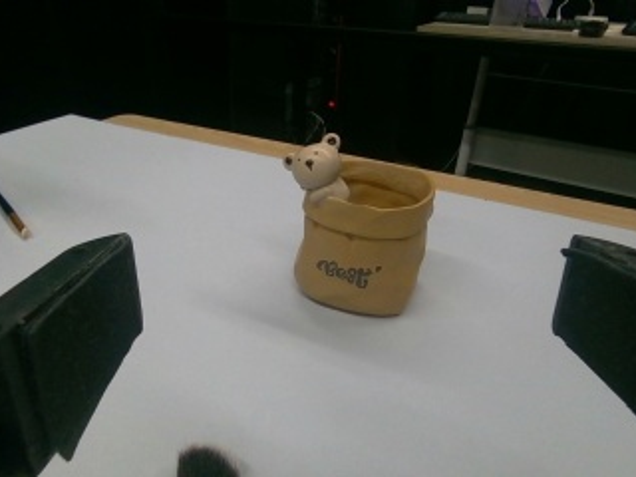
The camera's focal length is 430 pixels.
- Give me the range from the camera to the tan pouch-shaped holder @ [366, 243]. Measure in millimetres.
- It's about 240 millimetres away.
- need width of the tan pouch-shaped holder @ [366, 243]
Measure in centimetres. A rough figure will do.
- The tan pouch-shaped holder @ [366, 243]: about 7 centimetres.
